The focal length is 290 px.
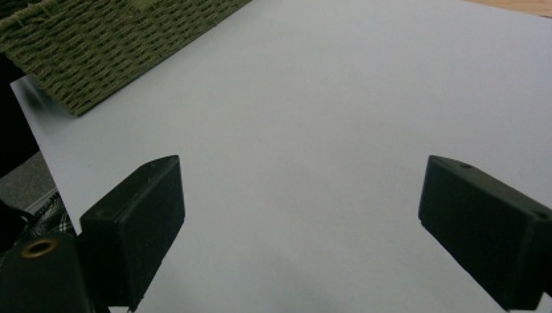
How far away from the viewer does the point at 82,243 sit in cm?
6.3

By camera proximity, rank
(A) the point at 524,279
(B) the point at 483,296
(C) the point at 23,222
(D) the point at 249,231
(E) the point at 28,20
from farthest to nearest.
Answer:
(C) the point at 23,222
(E) the point at 28,20
(D) the point at 249,231
(B) the point at 483,296
(A) the point at 524,279

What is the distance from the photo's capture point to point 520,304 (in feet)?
0.220

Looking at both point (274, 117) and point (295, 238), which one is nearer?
point (295, 238)

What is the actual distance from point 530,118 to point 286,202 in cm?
22.0

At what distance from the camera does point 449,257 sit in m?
0.197

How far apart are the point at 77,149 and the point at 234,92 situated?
0.654 feet

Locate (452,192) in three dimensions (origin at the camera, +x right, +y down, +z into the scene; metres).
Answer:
(0.051, 0.011, 0.084)

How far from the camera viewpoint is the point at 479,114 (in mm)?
257

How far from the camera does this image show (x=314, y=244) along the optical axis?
0.725 ft

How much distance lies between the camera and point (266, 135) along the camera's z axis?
0.965 feet

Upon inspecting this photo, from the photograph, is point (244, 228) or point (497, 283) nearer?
point (497, 283)

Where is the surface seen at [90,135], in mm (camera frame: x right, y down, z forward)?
(-226, -25, 348)

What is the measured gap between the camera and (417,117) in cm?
26.9

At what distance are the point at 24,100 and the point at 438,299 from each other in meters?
0.561

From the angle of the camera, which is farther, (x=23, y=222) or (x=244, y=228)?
(x=23, y=222)

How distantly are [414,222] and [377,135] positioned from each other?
0.086 metres

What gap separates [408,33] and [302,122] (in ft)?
0.583

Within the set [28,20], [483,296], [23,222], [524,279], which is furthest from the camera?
[23,222]

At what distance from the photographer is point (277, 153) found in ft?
0.914

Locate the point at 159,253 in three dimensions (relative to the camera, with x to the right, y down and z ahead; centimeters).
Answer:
(-3.3, 2.7, 8.1)

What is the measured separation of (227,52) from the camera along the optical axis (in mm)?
394

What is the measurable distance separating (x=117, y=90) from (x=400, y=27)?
378mm
